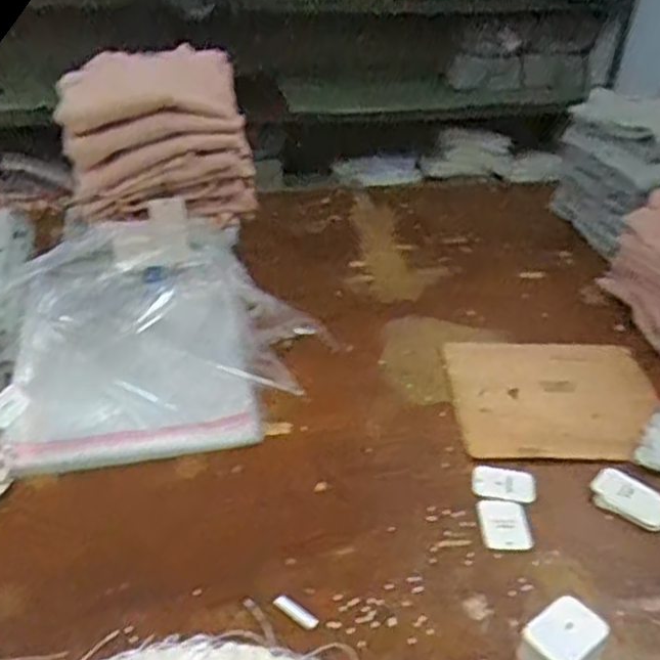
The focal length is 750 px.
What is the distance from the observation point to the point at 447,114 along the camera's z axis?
2.400m

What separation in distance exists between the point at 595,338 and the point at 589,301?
8.2 centimetres

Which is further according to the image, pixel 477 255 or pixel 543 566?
pixel 477 255

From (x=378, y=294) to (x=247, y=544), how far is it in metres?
0.507

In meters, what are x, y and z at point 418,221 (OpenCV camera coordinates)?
(0.168, -0.208, 1.430)

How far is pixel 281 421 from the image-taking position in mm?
978

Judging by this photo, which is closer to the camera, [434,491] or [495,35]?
[434,491]

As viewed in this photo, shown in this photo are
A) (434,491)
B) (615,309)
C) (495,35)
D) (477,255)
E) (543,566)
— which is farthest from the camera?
(495,35)

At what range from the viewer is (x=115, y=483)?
0.861m

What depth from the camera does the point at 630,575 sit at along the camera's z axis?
0.786m

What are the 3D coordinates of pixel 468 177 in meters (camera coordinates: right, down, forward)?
(0.503, -0.556, 2.721)

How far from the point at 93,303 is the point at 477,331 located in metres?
0.586

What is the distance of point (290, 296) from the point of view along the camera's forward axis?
124.4 centimetres

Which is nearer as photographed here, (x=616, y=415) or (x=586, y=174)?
(x=616, y=415)

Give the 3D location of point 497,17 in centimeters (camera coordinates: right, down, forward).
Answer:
(41.6, -77.3, 184.7)

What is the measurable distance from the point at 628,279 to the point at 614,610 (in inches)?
24.13

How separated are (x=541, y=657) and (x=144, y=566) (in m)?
0.398

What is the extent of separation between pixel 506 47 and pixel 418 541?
150.0 centimetres

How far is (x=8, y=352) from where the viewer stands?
1019 millimetres

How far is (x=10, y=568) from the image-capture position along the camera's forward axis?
0.764 metres

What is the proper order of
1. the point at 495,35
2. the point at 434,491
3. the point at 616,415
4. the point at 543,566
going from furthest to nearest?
the point at 495,35
the point at 616,415
the point at 434,491
the point at 543,566

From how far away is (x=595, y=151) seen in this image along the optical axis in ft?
4.344

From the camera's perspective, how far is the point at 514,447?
3.134 ft
